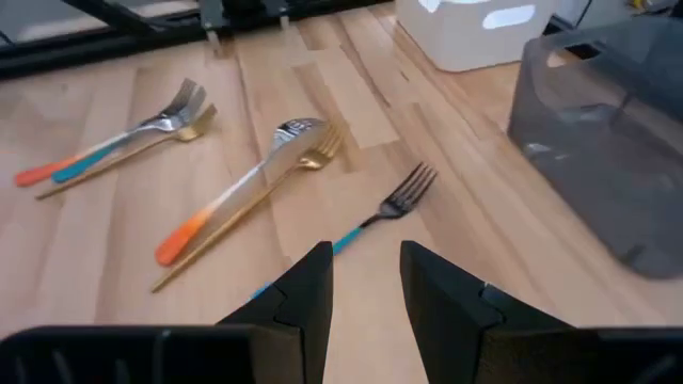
Work out how far the spot at pixel x=445, y=216 is from the camera's viewpoint. Use inches. Reply in plain English.
10.9 in or so.

The spot at pixel x=462, y=333 and the spot at pixel x=494, y=205: which one is nearer to the camera? Reply in plain English.
I'd say the spot at pixel x=462, y=333.

What is the distance between the camera and the spot at pixel x=443, y=126? Use inches. Reply in plain English.
Roughly 13.6 in.

Straight-line distance, the spot at pixel x=462, y=333 to the spot at pixel x=445, y=216? Use inches. Reply in plain English.
Straight line: 8.6 in.

what depth is the spot at pixel x=469, y=320 at
Use inches. Reply in plain English.
That's 2.6 in.

